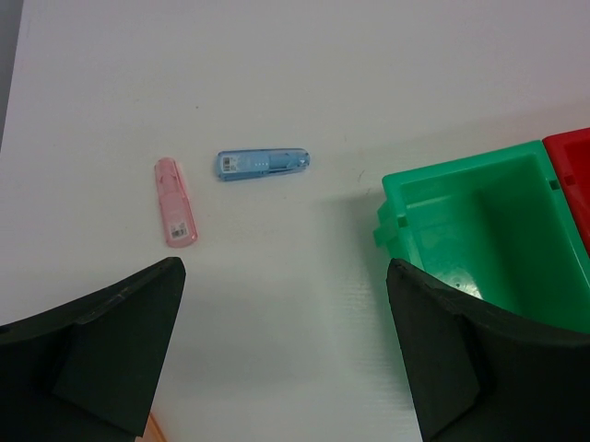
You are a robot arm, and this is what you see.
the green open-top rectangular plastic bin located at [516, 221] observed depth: 0.30 meters
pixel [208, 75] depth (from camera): 0.36 meters
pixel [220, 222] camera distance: 0.33 meters
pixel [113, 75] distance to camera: 0.36 meters
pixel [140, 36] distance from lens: 0.37 meters
